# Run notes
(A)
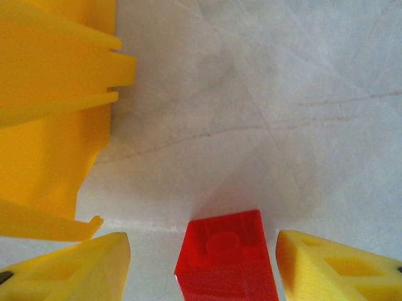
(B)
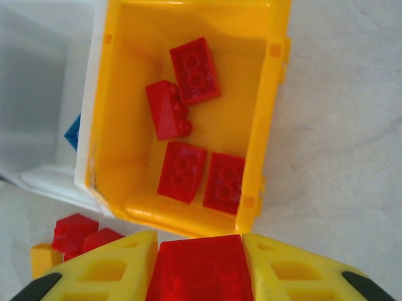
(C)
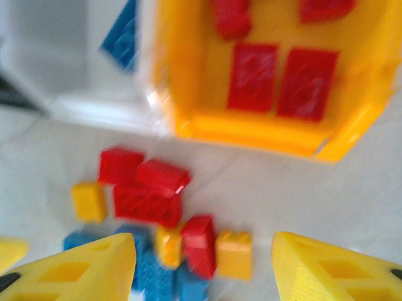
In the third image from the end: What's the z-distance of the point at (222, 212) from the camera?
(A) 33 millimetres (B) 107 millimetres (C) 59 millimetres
(B)
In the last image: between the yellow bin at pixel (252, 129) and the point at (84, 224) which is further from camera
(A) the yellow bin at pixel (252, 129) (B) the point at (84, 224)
(B)
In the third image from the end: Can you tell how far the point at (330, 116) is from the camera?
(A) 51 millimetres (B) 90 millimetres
(B)
